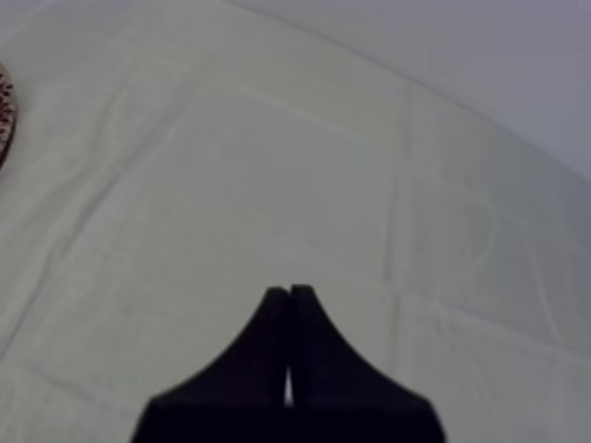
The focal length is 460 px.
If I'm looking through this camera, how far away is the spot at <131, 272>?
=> approximately 300 mm
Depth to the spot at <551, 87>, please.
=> approximately 540 mm
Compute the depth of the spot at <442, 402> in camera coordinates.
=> approximately 285 mm
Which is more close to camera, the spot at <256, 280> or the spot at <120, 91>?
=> the spot at <256, 280>
